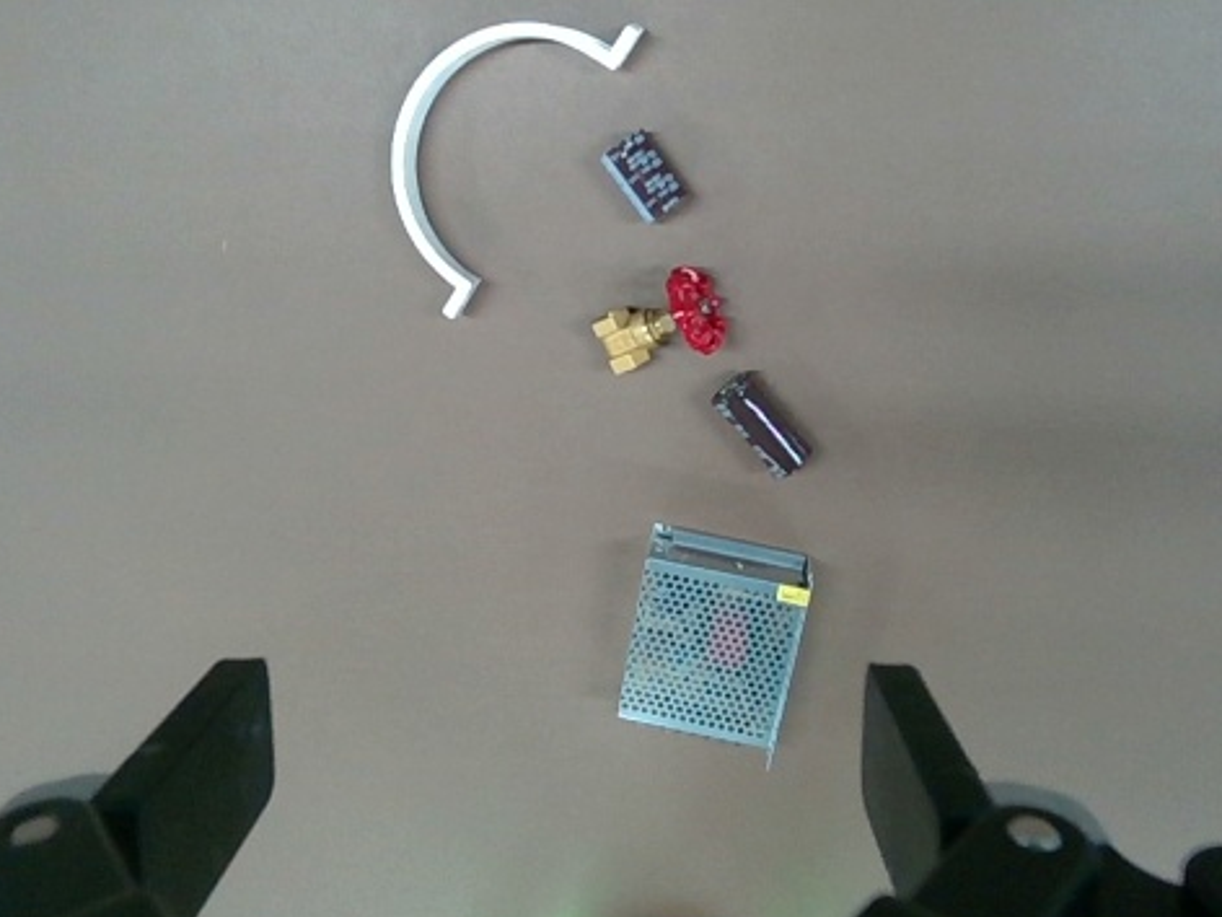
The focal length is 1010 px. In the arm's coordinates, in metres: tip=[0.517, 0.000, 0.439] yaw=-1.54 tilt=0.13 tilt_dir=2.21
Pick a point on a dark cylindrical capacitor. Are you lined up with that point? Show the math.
Dark cylindrical capacitor: at (762, 428)
Where the gripper would land: (689, 334)
Error right in the picture ~ 0.041 m
Error up in the picture ~ -0.059 m
Picture right, in the arm's axes = (cos(yaw), sin(yaw)) = (cos(-1.54), sin(-1.54)) = (0.031, -1.000)
Picture up, in the arm's axes = (-sin(yaw), cos(yaw)) = (1.000, 0.031)
Move = error right * picture right + error up * picture up = 0.041 * (0.031, -1.000) + (-0.059) * (1.000, 0.031) = (-0.058, -0.043) m
Goal = tip + move = (0.517, 0.000) + (-0.058, -0.043) = (0.459, -0.043) m
Distance to move = sqrt((-0.058)**2 + (-0.043)**2) = 0.072 m
Lined up (within 0.02 m)? 0.072 >= 0.02, so no
